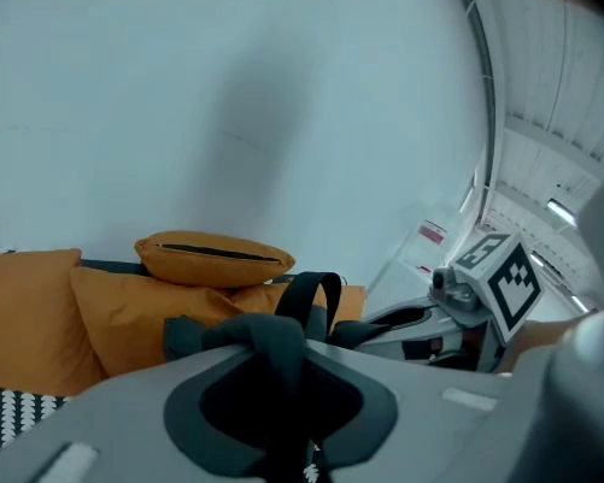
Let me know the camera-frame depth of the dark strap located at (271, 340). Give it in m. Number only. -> 0.084
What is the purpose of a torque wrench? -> A torque wrench is used to tighten a fastener to a specified torque.
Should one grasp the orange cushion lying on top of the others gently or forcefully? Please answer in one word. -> Gently
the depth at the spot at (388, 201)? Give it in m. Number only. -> 0.852
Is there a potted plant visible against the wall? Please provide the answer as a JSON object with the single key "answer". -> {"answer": "no"}
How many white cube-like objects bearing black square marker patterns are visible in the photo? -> There is one such cube-like object visible.
